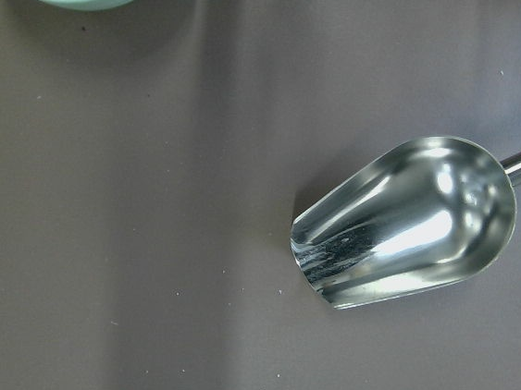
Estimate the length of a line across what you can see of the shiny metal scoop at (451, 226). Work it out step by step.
True span: about 9.6 cm
Endpoints: (429, 136), (464, 278)
Span in the image = sqrt((464 - 429)^2 + (278 - 136)^2) = 146 px
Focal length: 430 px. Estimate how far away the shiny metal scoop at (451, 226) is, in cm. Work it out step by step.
Depth = focal length * true span / span in the image = 430 * 9.6 / 146 = 28.3 cm
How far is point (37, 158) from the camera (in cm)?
30.5
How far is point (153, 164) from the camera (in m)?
0.31
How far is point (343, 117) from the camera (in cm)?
30.6
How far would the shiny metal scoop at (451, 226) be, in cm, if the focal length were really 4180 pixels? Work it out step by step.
Depth = focal length * true span / span in the image = 4180 * 9.6 / 146 = 274.8 cm
